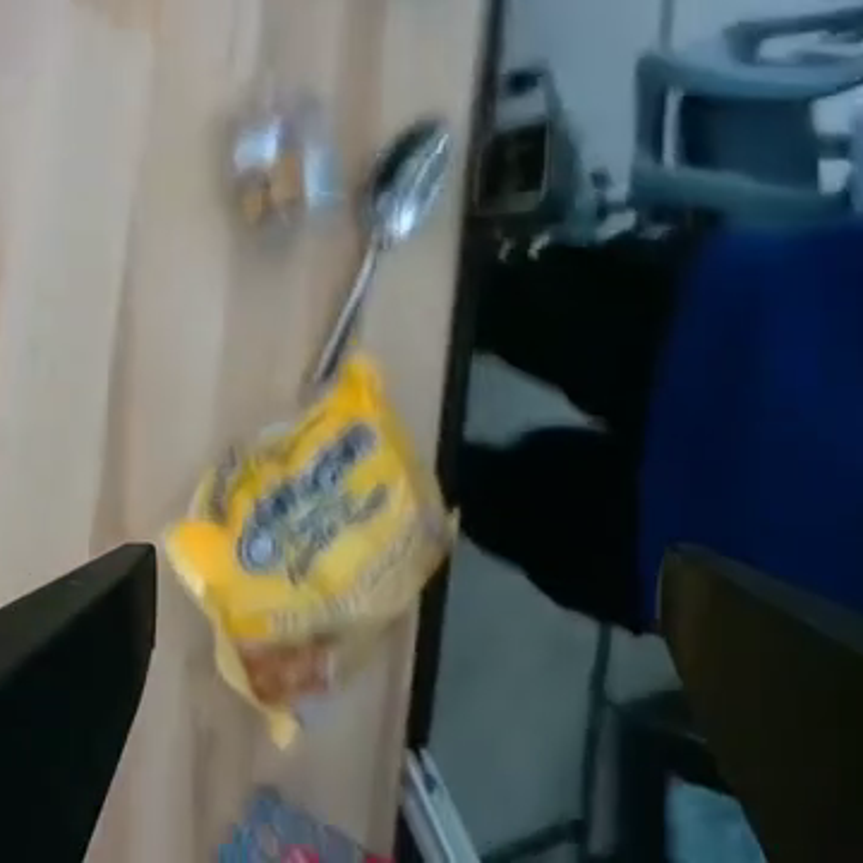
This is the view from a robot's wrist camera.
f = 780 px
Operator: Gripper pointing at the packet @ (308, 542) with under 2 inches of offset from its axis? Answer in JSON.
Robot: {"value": false}
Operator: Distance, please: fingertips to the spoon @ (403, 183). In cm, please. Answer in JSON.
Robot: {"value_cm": 29.6}
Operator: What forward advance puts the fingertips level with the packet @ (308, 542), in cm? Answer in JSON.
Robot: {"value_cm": 17.8}
